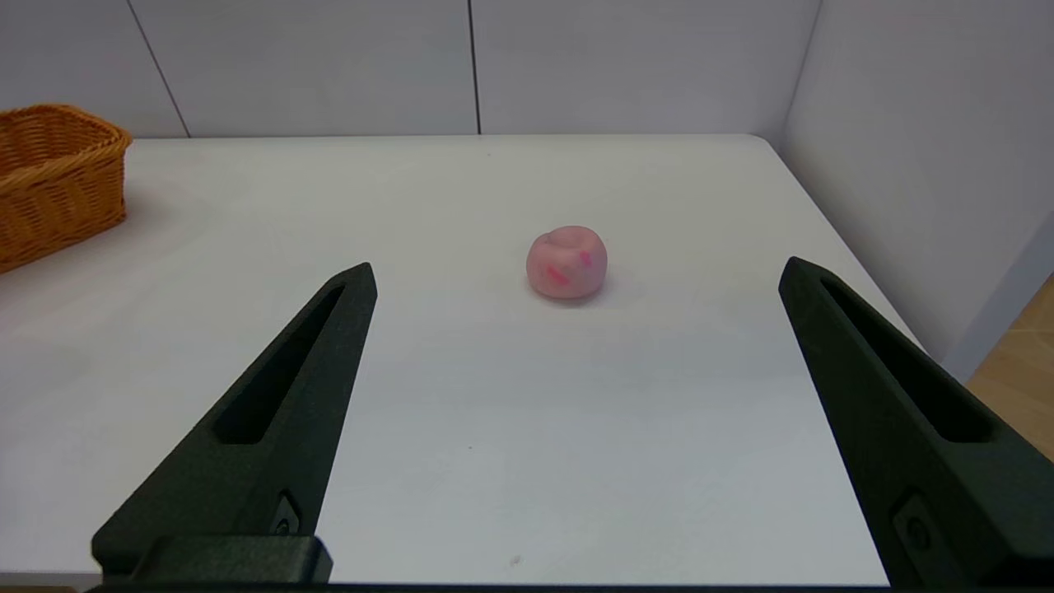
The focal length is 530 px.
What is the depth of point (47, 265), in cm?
47.2
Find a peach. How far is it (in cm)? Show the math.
Location: (566, 262)
Opposite edges: (526, 264), (607, 264)
Size in pixels = 607 − 526 = 81 px
True size ≈ 6.1 cm
Distance from the camera = focal length × true size / size in pixels = 530 × 6.1 / 81 = 39.9 cm
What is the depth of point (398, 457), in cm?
31.3
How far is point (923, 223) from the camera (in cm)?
41.2
